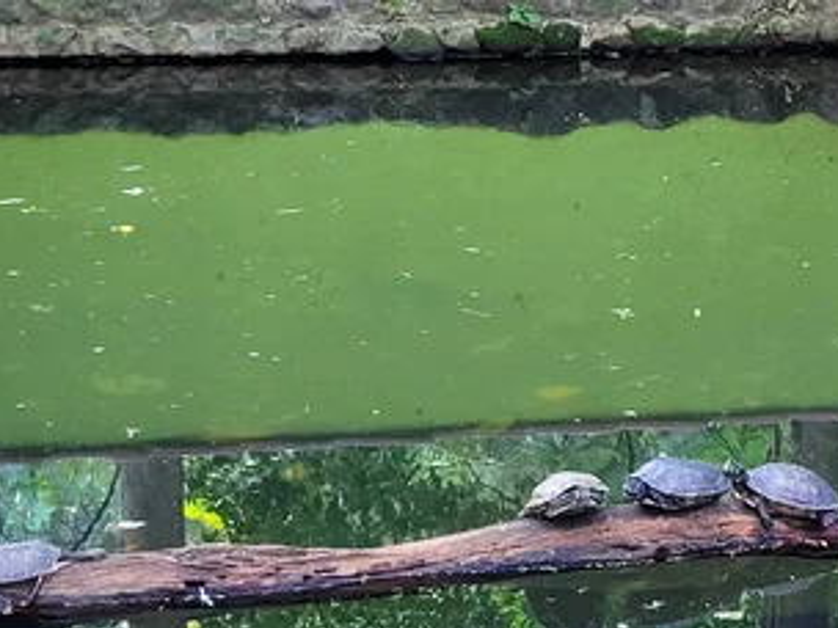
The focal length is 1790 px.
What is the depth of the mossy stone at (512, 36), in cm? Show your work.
Opposite edges: (476, 35), (539, 39)
Real size: about 36.6 cm
Size in pixels = sqrt((539 - 476)^2 + (39 - 35)^2) = 63 px
Depth = focal length * real size / size in pixels = 1790 * 36.6 / 63 = 1039.9 cm
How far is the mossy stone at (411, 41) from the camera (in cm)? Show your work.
Opposite edges: (385, 44), (442, 44)
Real size: about 33.0 cm
Size in pixels = 442 - 385 = 57 px
Depth = focal length * real size / size in pixels = 1790 * 33.0 / 57 = 1036.3 cm
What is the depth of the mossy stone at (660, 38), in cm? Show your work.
Opposite edges: (633, 36), (683, 36)
Real size: about 30.2 cm
Size in pixels = 683 - 633 = 50 px
Depth = focal length * real size / size in pixels = 1790 * 30.2 / 50 = 1081.2 cm
